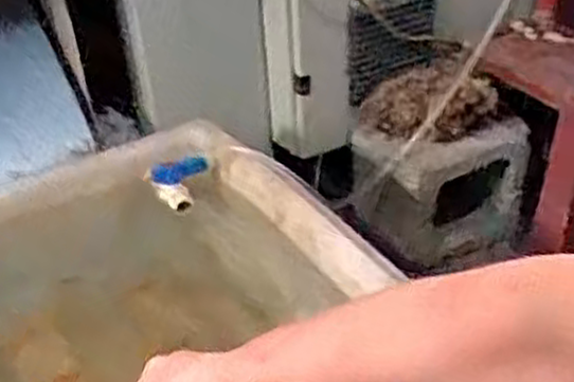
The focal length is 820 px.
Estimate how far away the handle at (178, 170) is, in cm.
112.0
